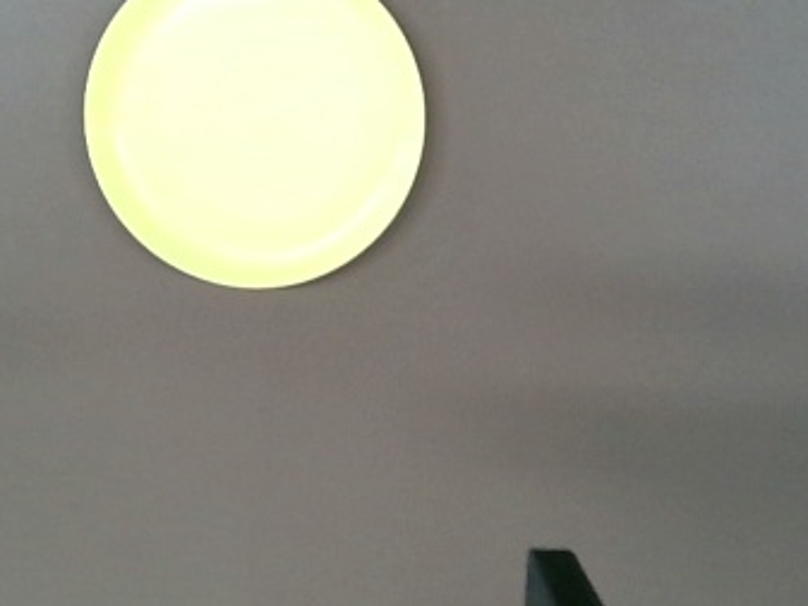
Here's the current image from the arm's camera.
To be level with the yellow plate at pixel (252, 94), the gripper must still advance 14 inches.
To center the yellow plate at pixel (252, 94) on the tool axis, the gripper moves 1 inch left and 4 inches up.
